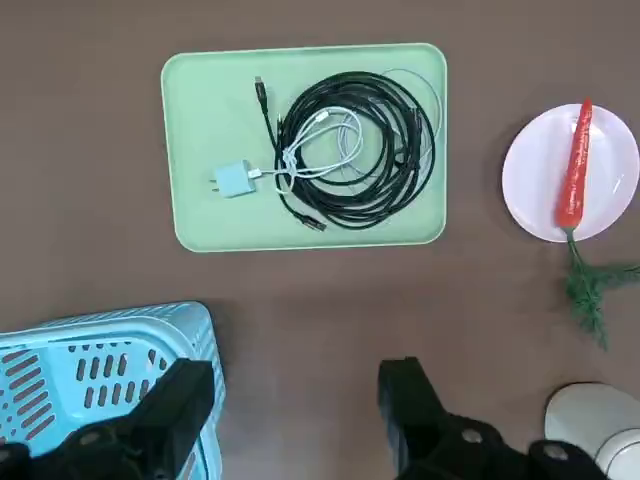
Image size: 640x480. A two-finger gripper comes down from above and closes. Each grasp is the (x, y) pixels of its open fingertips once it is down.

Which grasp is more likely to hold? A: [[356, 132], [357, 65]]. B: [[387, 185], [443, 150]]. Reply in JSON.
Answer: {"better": "A", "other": "finger_hits_object"}

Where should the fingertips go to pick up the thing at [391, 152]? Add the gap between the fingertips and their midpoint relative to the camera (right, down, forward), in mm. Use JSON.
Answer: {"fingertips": [[363, 164], [409, 210]], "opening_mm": 90, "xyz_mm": [88, -77, 533]}

